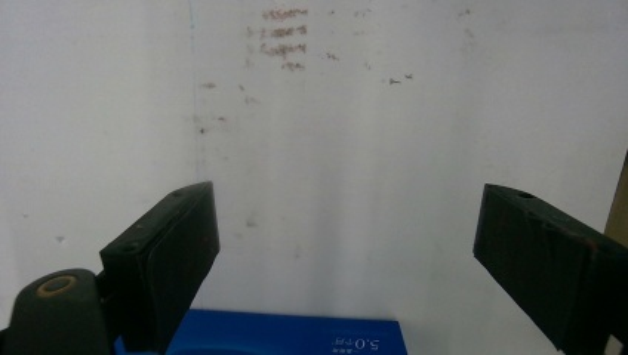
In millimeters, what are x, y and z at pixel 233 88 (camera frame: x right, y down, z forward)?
(-56, -62, 221)

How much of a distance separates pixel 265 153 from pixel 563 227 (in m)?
0.188

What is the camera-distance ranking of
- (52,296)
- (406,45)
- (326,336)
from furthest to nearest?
(326,336)
(406,45)
(52,296)

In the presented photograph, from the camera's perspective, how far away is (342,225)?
0.238 metres

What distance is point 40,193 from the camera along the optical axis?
24.6 centimetres

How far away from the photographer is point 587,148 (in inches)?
8.60

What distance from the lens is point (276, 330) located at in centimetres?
24.0

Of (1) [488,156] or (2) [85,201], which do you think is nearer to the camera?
(1) [488,156]

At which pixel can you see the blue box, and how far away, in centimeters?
[296, 336], 23.4 centimeters

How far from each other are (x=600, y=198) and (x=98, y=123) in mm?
363

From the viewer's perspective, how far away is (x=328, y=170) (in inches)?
9.05

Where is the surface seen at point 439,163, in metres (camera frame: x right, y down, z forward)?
(0.087, -0.010, 0.225)

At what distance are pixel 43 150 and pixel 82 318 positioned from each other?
0.252 m

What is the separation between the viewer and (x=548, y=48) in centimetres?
20.6

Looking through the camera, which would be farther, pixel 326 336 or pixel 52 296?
pixel 326 336

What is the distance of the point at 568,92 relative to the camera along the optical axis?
0.211m

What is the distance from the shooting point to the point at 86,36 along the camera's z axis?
0.717 ft

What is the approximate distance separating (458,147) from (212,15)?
188 millimetres
